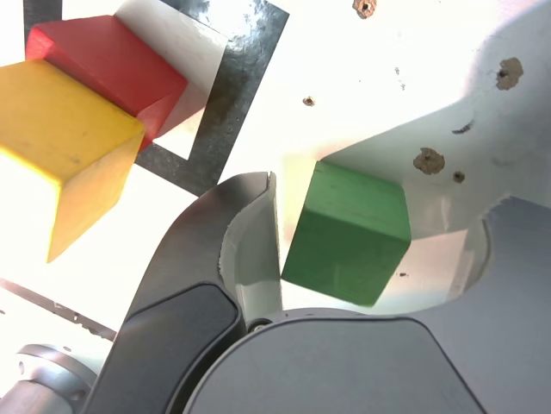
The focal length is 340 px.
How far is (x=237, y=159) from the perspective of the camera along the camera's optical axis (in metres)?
0.16

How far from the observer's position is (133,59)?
128 millimetres

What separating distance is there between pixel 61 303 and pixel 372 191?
0.876 feet

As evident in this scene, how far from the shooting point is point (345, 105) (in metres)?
0.14

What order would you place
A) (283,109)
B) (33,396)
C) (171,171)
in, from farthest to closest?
(33,396)
(171,171)
(283,109)

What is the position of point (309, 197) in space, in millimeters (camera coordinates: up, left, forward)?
(4, -13, 124)

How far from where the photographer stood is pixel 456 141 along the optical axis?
132 mm

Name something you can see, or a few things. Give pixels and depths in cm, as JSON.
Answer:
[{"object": "yellow cube", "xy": [69, 120], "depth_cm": 9.7}, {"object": "green cube", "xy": [353, 228], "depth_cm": 11.7}, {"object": "red cube", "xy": [112, 64], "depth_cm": 11.8}]

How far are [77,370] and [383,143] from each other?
13.78 inches

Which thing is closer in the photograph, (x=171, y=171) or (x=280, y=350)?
(x=280, y=350)

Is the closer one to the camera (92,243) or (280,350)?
(280,350)

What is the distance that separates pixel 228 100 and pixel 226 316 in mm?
105

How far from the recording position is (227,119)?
15.0cm

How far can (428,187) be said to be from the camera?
0.14 metres

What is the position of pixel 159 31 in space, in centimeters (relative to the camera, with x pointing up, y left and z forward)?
(7.2, 4.6, 13.6)

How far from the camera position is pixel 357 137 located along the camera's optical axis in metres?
0.14

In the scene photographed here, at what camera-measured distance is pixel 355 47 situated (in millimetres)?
122
